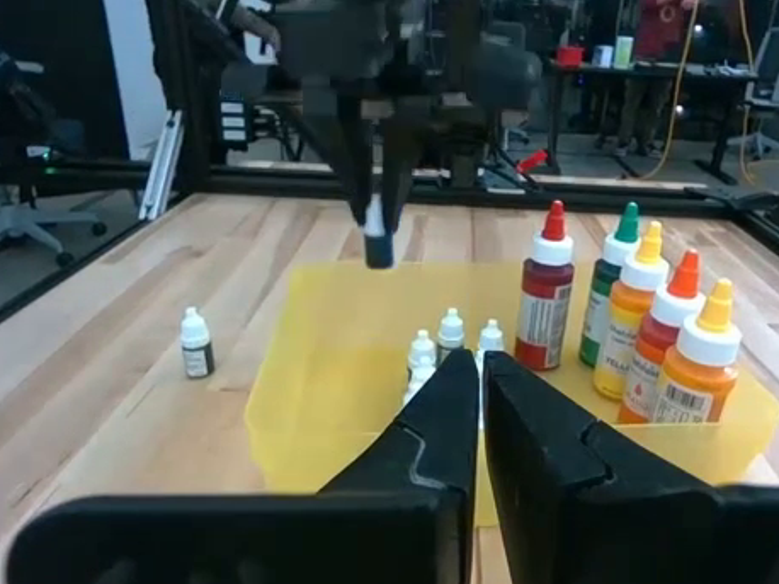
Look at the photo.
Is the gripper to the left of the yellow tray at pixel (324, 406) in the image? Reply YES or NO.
NO

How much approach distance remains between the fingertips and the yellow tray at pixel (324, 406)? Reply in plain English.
21.0 centimetres or so.

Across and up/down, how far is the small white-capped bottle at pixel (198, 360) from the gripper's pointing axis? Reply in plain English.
It's 17.0 centimetres left and 12.1 centimetres down.

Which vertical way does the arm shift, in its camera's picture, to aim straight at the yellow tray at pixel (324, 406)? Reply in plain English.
Looks like down.

